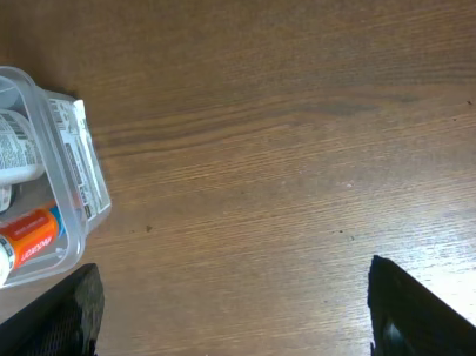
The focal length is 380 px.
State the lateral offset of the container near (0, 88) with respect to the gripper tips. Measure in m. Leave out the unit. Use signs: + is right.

-0.139

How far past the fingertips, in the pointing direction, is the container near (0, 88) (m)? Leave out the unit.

0.159

